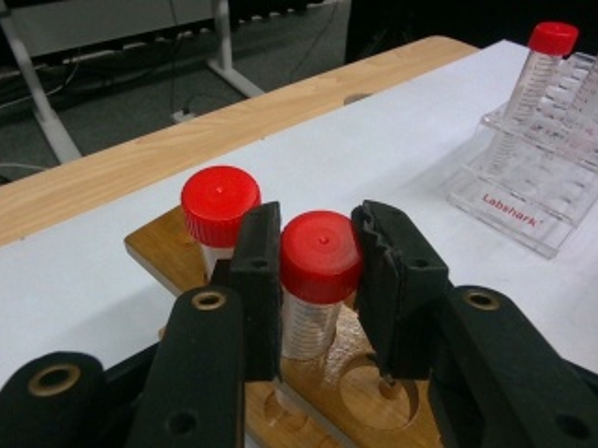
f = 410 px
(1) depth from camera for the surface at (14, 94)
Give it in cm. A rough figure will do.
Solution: 158cm
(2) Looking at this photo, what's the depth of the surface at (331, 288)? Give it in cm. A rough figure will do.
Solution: 8cm
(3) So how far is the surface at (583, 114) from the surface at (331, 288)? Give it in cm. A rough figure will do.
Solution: 27cm
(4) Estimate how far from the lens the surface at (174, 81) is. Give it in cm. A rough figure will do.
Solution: 174cm
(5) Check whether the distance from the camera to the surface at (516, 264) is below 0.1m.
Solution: no
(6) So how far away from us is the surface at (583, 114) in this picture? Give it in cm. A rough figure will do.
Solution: 27cm
